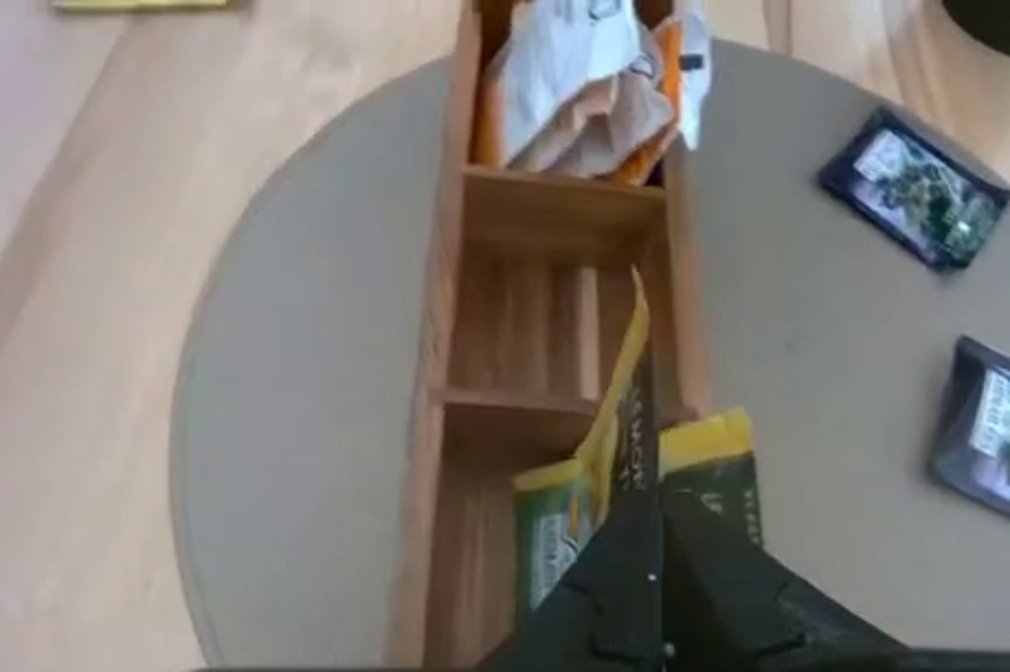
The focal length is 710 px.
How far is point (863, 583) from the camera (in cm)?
23.3
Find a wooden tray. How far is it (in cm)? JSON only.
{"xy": [543, 238], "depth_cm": 24.1}
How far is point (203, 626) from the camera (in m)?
0.19
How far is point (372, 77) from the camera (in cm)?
29.0
